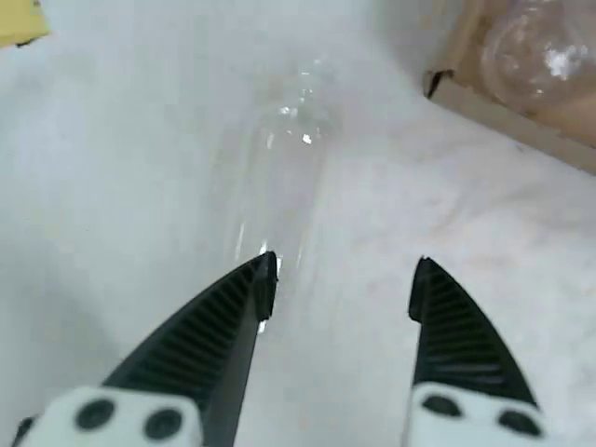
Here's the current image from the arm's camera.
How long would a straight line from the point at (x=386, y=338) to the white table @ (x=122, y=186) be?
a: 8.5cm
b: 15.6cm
b
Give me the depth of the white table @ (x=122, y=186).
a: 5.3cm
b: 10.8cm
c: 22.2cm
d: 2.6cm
c
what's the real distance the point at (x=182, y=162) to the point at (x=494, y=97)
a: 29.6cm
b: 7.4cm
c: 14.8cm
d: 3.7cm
c
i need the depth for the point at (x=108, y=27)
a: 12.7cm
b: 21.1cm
b
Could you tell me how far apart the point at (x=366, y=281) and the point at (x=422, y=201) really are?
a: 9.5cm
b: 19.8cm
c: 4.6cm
c
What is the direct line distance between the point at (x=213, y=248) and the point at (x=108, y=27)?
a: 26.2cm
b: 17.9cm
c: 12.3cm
c
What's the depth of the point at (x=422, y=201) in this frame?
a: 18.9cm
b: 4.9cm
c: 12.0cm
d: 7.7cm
a
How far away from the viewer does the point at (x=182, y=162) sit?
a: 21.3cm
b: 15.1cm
a
